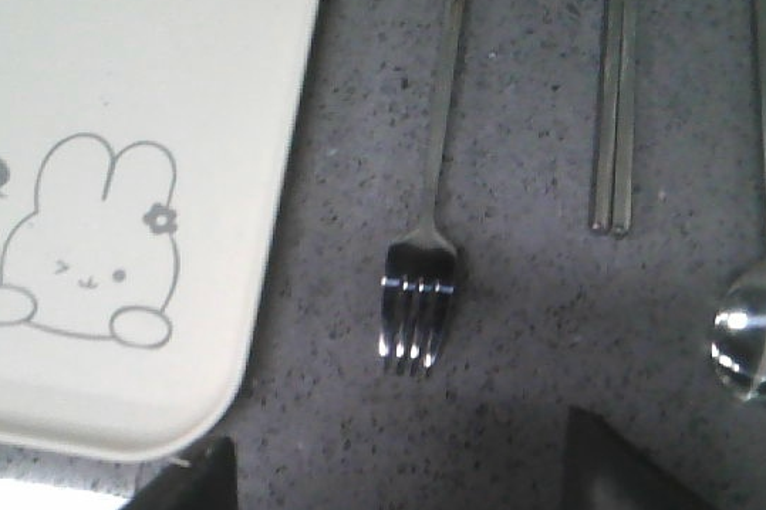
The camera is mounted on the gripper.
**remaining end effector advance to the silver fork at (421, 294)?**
About 12.5 centimeters.

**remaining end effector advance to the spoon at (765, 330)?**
About 12.7 centimeters.

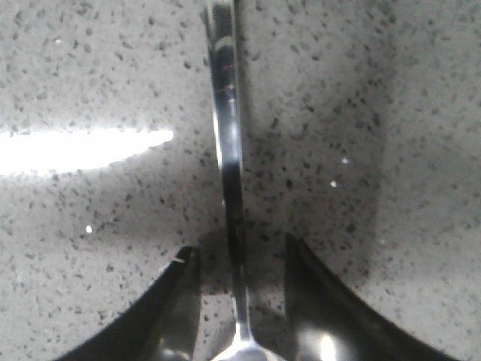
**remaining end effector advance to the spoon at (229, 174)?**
About 1.2 centimeters.

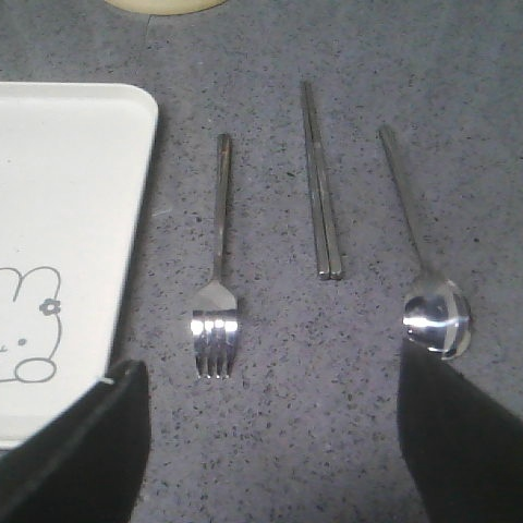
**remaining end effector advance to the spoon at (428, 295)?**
About 17.9 centimeters.

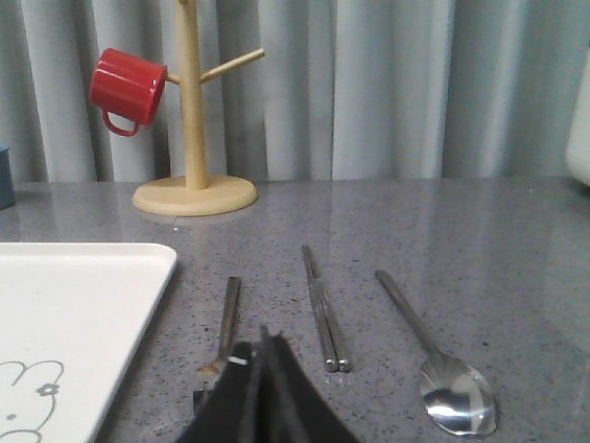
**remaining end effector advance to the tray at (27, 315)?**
About 21.7 centimeters.

